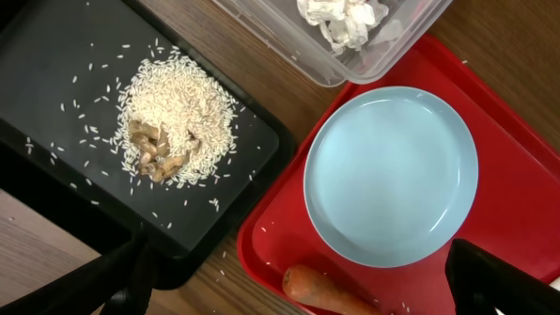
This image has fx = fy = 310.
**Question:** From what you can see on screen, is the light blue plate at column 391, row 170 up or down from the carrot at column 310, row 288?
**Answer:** up

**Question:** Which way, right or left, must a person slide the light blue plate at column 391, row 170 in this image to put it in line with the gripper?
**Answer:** left

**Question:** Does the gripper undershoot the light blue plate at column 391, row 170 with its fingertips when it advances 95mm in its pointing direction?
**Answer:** yep

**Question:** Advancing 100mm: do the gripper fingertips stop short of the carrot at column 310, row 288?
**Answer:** yep

